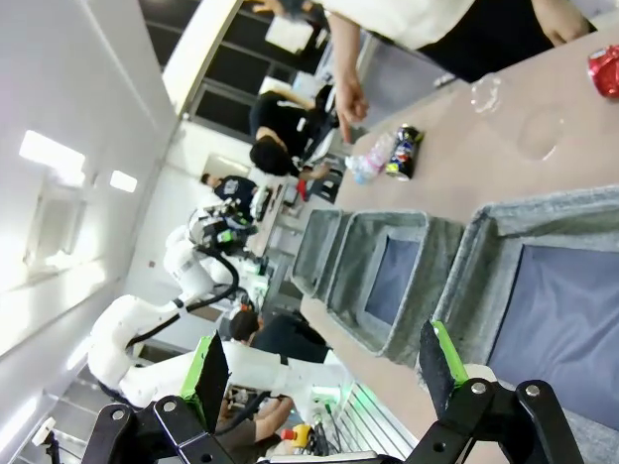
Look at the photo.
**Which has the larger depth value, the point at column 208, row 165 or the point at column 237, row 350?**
The point at column 208, row 165.

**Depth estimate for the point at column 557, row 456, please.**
~0.06 m.

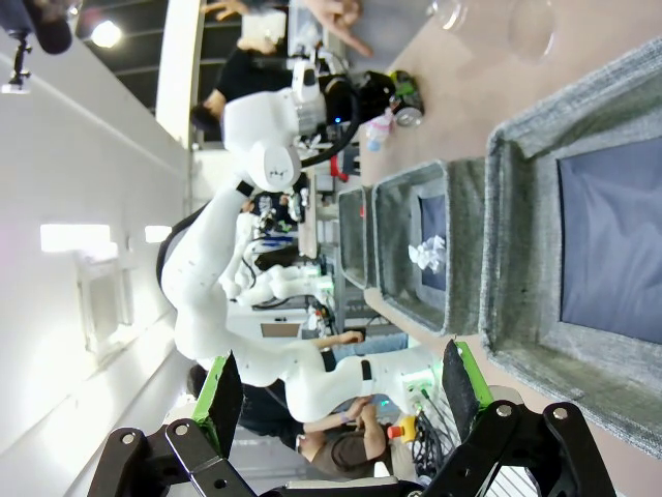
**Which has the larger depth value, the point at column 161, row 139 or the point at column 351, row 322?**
The point at column 161, row 139.

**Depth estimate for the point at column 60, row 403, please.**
~1.86 m.

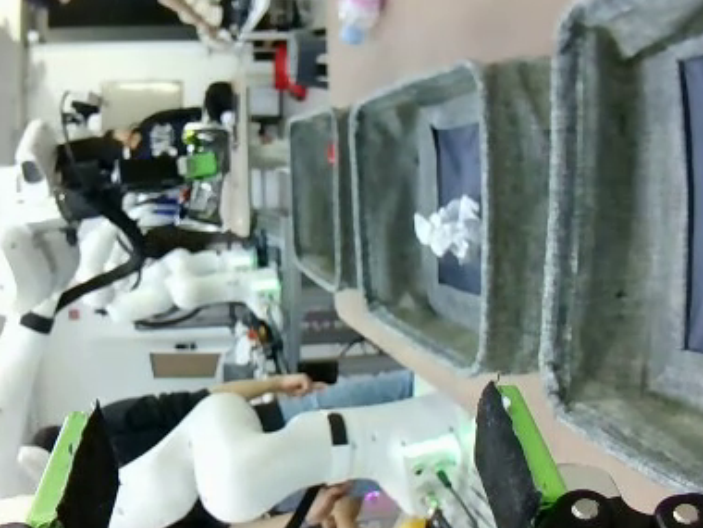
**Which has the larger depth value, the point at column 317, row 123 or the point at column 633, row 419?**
The point at column 317, row 123.

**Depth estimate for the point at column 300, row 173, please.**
~1.03 m.

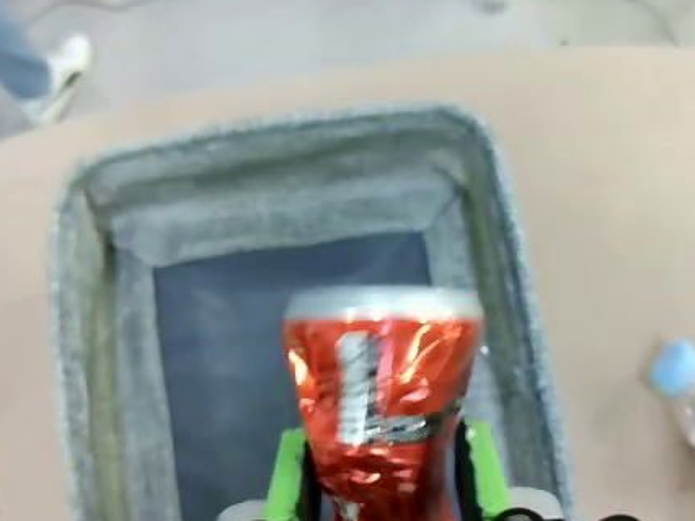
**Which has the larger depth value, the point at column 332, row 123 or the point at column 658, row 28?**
The point at column 658, row 28.

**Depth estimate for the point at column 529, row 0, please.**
~1.51 m.

